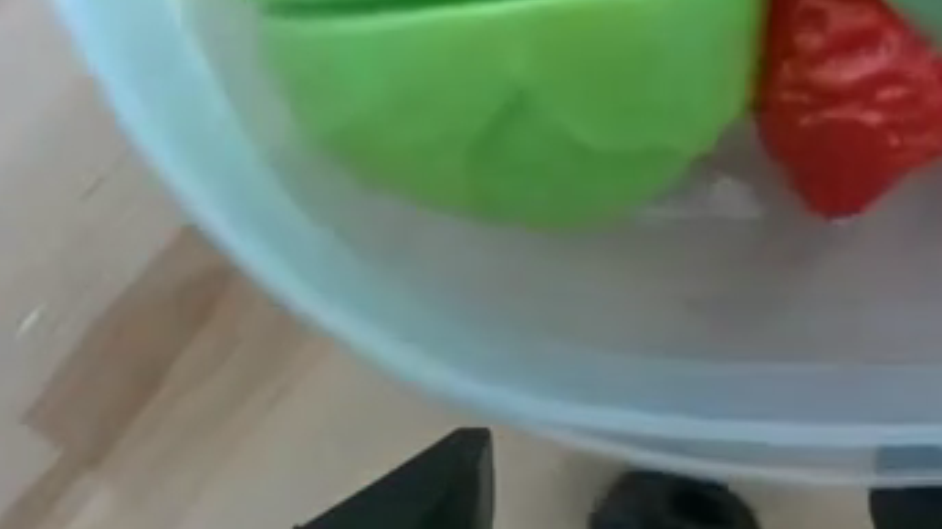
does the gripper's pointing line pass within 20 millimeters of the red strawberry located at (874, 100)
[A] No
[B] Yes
A
